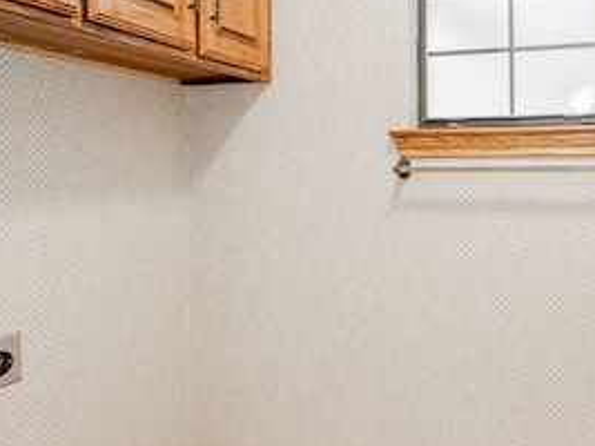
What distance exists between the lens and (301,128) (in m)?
2.18

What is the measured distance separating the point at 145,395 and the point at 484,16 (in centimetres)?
163

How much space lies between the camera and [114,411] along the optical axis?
6.82 feet

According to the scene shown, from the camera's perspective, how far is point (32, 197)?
1769 millimetres

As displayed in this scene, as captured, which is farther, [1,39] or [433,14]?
[433,14]

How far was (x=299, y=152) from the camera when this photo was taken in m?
2.19

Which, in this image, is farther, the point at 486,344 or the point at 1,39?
the point at 486,344

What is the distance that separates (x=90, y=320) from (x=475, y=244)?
114 centimetres

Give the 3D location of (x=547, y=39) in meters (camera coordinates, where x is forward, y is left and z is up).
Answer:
(1.97, -0.79, 0.58)

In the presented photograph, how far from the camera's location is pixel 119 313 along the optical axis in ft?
6.83

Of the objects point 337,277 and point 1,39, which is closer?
point 1,39

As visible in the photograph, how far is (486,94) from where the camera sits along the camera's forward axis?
207 centimetres

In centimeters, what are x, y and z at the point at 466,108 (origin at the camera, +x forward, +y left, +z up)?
(210, -56, 38)

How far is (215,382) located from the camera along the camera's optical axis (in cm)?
240

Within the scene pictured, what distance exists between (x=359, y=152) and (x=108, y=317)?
901mm

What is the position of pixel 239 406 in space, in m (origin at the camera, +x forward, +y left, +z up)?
(2.37, 0.19, -0.62)

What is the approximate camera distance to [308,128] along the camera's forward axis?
2170 millimetres

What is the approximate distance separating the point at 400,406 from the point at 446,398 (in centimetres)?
16

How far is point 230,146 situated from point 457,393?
1098 millimetres

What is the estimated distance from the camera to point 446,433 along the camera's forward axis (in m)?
2.07

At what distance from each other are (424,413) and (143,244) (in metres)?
1.03
